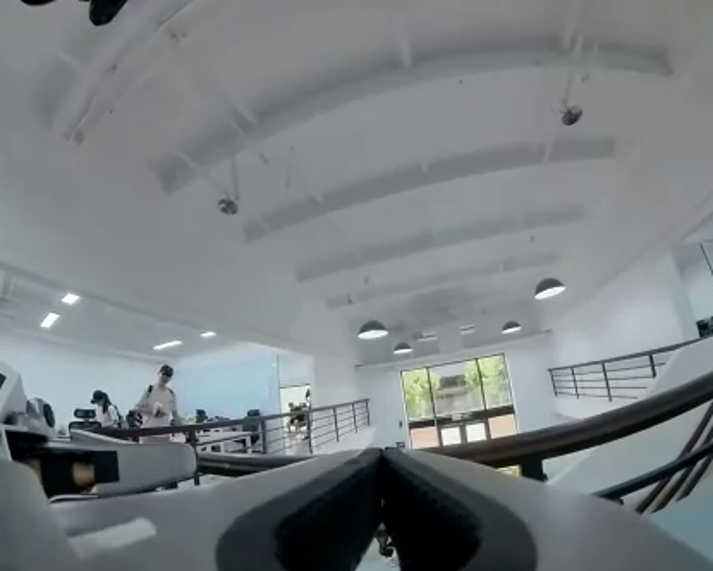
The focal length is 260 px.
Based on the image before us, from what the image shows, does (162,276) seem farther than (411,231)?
No

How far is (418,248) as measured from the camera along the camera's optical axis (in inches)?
194.45

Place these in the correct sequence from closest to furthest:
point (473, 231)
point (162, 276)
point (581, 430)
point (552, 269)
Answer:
1. point (581, 430)
2. point (162, 276)
3. point (473, 231)
4. point (552, 269)

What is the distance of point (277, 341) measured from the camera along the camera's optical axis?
17.529 ft

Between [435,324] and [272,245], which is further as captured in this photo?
[435,324]

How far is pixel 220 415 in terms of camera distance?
239.01 inches

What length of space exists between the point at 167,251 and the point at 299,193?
6.582 ft

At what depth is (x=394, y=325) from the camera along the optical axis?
7.999 meters

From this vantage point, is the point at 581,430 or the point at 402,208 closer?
the point at 581,430

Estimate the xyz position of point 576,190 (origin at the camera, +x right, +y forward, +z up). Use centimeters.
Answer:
(376.8, 360.0, 180.8)

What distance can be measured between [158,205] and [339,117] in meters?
2.573

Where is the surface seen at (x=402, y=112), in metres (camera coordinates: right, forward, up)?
(0.469, 2.628, 1.914)

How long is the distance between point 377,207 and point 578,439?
12.837ft

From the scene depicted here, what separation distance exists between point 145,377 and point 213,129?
7.072m

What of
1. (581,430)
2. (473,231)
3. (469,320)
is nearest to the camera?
(581,430)

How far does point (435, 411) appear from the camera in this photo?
23.725 ft

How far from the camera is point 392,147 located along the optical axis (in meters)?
3.081

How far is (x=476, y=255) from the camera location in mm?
5252

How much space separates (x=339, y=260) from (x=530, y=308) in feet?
19.672

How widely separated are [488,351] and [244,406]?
288.57 inches

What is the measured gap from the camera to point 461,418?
6902mm

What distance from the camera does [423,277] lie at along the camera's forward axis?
6053 mm

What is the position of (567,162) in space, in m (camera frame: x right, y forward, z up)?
(3.086, 3.075, 1.963)
